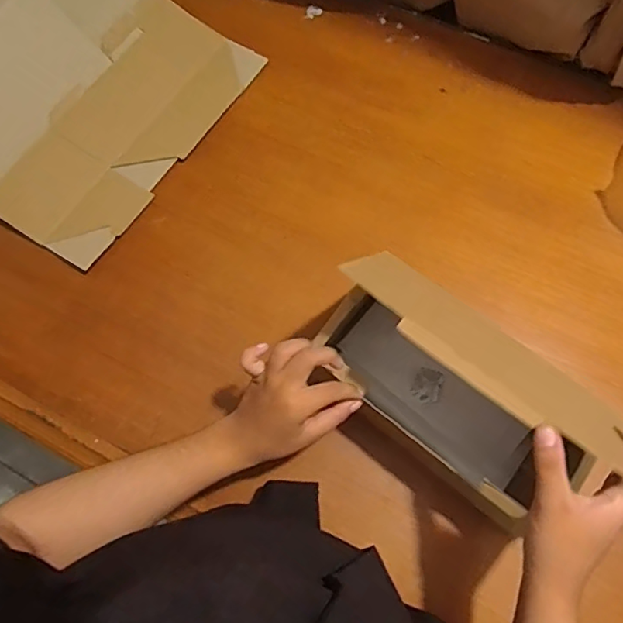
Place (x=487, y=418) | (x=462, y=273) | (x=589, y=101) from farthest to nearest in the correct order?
(x=589, y=101) > (x=462, y=273) > (x=487, y=418)

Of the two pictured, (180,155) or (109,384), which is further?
(180,155)

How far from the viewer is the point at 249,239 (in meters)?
0.672

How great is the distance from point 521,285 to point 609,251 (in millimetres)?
116

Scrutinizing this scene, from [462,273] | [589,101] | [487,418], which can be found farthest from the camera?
[589,101]

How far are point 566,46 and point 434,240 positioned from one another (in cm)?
32.8

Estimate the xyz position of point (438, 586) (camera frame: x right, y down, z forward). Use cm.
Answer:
(14.6, 30.9, 59.6)

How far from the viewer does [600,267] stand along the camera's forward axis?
0.622 meters

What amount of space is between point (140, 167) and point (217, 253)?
0.160 m

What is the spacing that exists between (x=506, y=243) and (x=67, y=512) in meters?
0.555

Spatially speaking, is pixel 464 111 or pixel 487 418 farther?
pixel 464 111

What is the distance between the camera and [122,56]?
732mm

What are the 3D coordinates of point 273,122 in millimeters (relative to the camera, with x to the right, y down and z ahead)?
(-52, -266, 715)

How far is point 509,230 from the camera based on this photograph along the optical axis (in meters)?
0.656

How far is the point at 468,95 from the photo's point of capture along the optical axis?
28.39 inches

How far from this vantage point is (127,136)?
702 mm

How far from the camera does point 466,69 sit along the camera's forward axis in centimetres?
73.8

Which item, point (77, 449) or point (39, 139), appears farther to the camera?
point (39, 139)

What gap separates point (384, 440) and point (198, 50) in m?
0.599

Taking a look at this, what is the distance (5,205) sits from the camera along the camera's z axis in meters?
0.661

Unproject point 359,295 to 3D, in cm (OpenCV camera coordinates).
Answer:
(4.9, -1.7, 52.2)

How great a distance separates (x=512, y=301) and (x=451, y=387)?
0.458 ft

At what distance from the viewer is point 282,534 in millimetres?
380
